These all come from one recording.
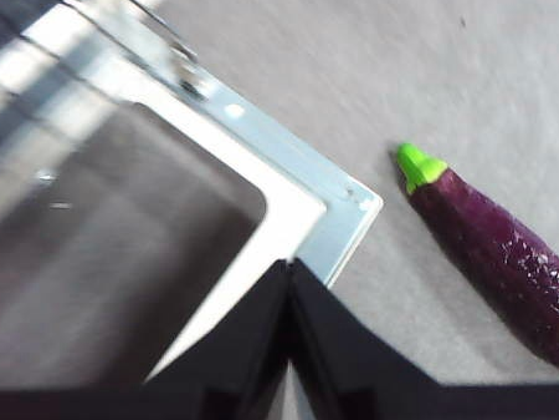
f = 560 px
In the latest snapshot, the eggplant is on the right.
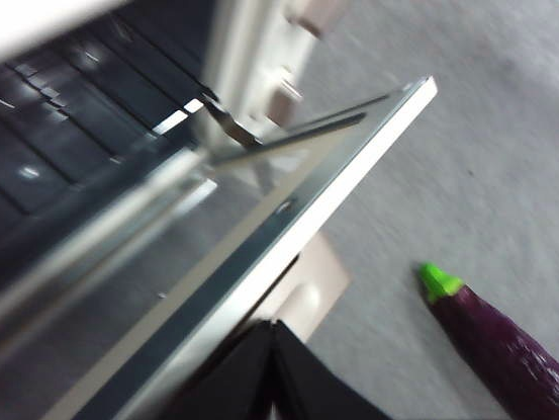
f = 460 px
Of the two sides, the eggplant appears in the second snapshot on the right.
